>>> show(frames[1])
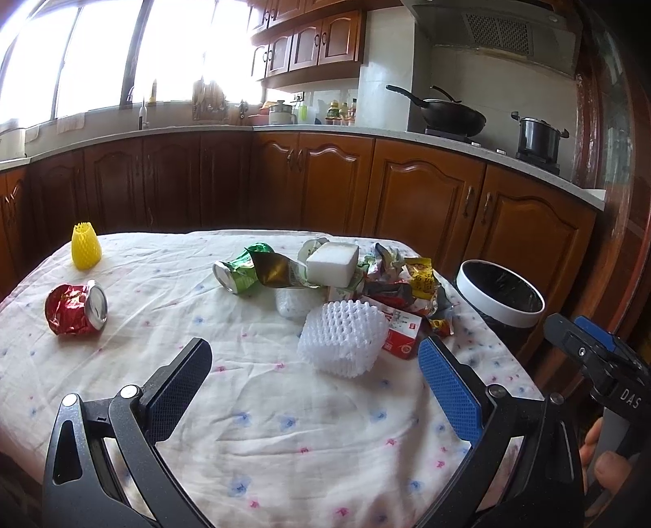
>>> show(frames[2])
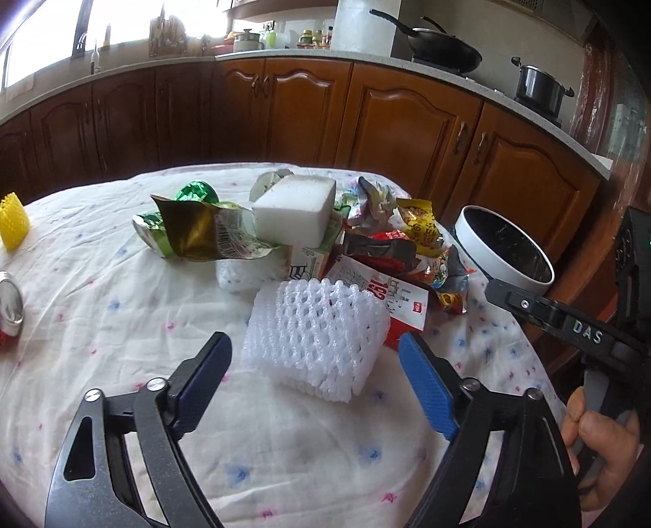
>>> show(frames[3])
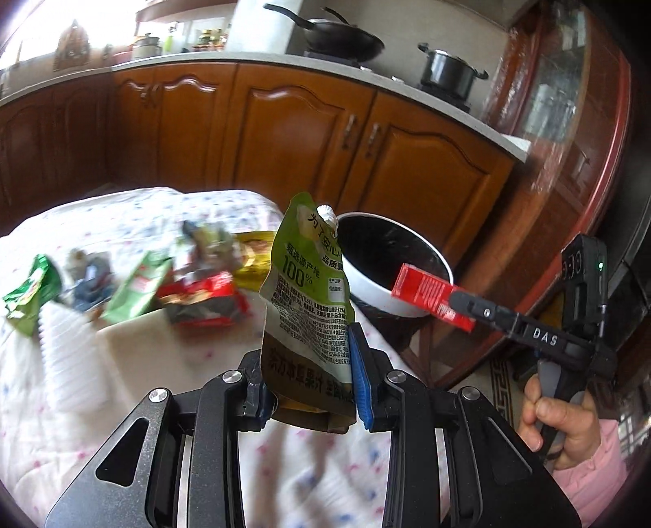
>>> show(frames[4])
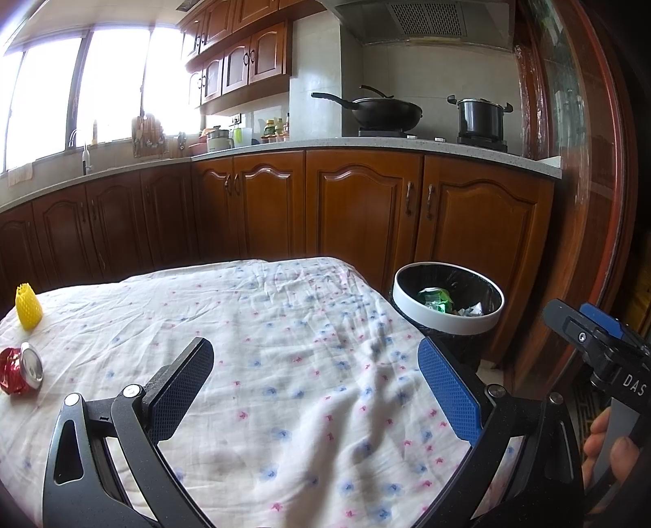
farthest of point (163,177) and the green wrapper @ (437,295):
point (163,177)
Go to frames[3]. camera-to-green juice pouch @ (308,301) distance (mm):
106
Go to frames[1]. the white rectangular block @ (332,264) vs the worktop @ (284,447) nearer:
worktop
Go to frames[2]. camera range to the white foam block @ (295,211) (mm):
159
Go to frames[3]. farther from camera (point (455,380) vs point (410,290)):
point (455,380)
